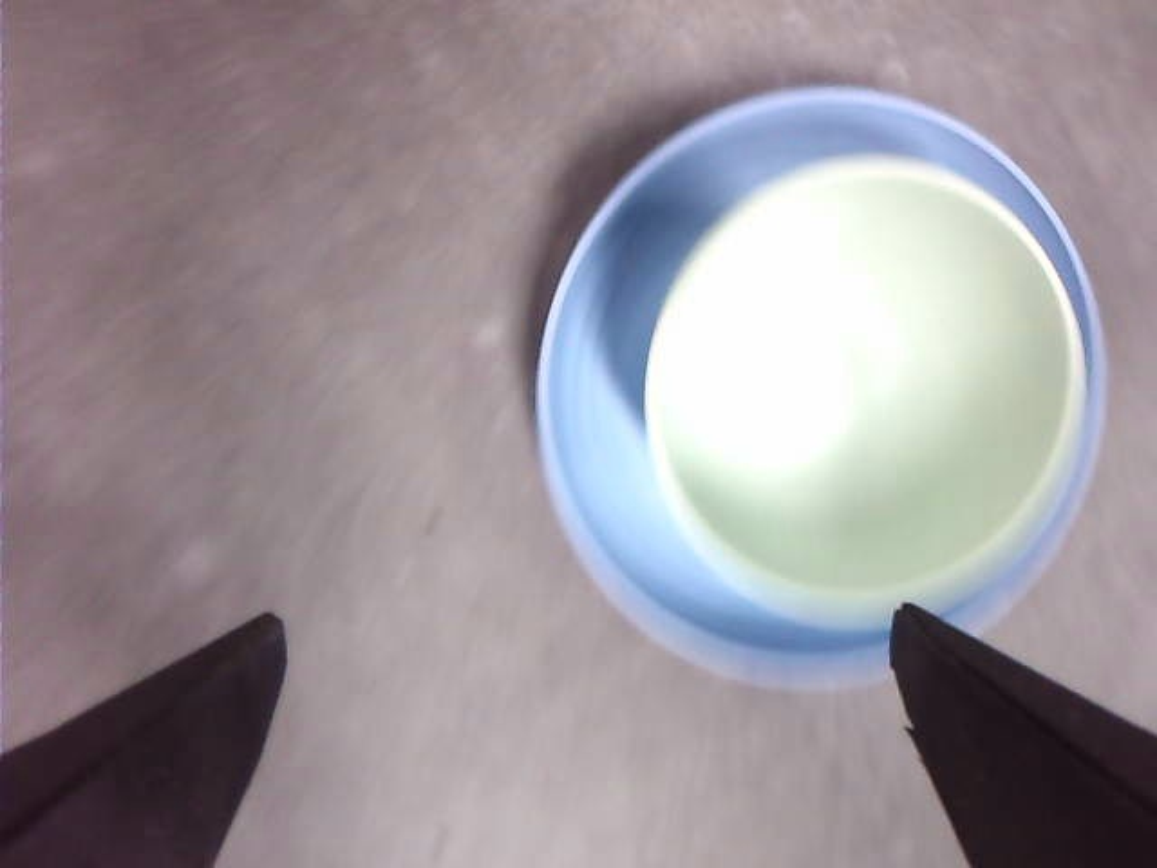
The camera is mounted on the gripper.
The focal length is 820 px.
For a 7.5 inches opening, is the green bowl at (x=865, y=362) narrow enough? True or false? true
